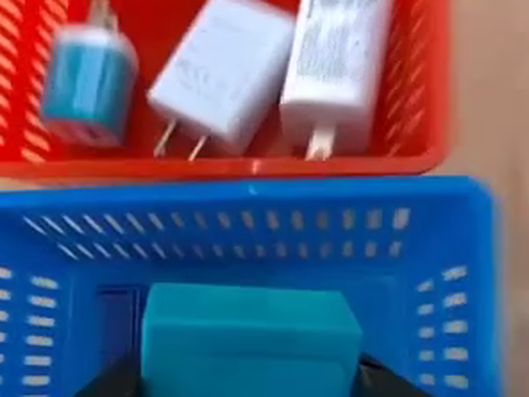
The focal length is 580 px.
the white plug adapter near <215, 88> breadth	1.5 inches
camera depth of the white plug adapter near <215, 88>	7.5 inches
depth at the blue bin	8.3 inches
